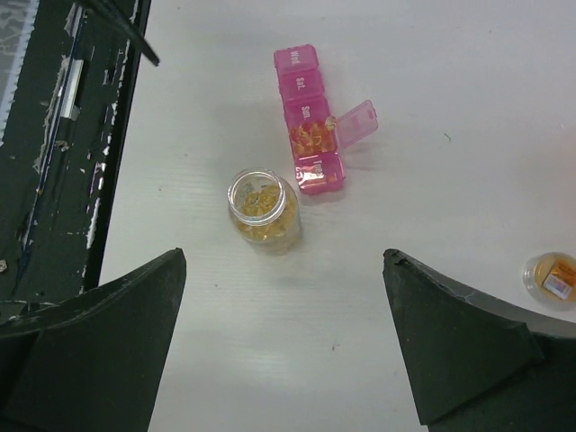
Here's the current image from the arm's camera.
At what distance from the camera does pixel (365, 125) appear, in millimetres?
The depth is 278 mm.
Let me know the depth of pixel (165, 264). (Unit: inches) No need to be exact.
Estimated at 5 in.
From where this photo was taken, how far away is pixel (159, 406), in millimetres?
The depth is 276 mm.
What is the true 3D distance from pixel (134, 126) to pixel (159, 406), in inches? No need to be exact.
Close to 10 in.
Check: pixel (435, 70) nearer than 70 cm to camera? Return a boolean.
true
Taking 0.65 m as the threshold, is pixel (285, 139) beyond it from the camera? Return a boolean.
false
